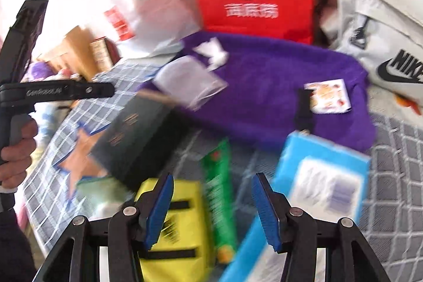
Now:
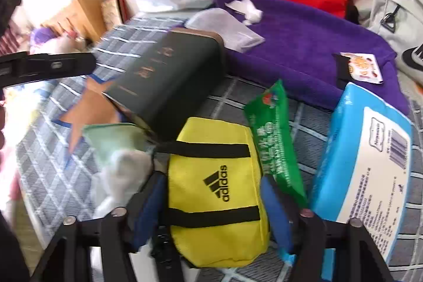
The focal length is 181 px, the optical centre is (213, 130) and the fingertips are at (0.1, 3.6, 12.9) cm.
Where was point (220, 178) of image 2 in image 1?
[171, 224]
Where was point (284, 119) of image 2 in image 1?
[226, 175]
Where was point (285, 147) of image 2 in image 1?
[223, 201]
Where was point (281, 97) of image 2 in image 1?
[225, 155]
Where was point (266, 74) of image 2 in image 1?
[219, 128]
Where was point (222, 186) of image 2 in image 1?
[170, 231]
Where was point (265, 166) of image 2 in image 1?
[210, 215]
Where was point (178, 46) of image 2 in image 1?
[140, 113]
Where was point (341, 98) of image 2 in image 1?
[282, 149]
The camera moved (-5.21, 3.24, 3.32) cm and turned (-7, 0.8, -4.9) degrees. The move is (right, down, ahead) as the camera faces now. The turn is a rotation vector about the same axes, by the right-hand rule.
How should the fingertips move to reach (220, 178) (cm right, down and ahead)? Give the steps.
Match in image 1: (171, 224)
Lens distortion: too large to triangulate
Depth by eye ≈ 12.1 cm
Right of the camera = (x - centre x) · depth / focal length = (220 - 213) · 12.1 / 181 = 0.5 cm
Down from the camera = (y - centre y) · depth / focal length = (178 - 130) · 12.1 / 181 = 3.2 cm
Offset = (right, down, depth) - fingertips = (0.5, 3.2, 12.1) - (0.1, 3.6, 12.9) = (0.4, -0.4, -0.8) cm
Between the fingers? yes
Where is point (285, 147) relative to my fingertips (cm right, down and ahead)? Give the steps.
Match in image 1: (223, 201)
Lens distortion: small
Without the rotation = (223, 201) rotated by (7, -0.8, 4.9) degrees = (215, 177)
Shift in x = 215 - 285 = -70 px
Pixels from centre = 215 - 213 = 2 px
Depth = (focal length · move right - pixels from centre · move ahead) / shift = (181 · (-5.21) - 2 · 3.32) / (-70) = (-943.01 - 6.64) / (-70) = -949.65 / (-70) = 13.6 cm
Right of the camera ≈ 5.8 cm
Down from the camera ≈ 1.4 cm
Offset = (right, down, depth) - fingertips = (5.8, 1.4, 13.6) - (0.1, 3.6, 12.9) = (5.7, -2.2, 0.7) cm
Between the fingers? no
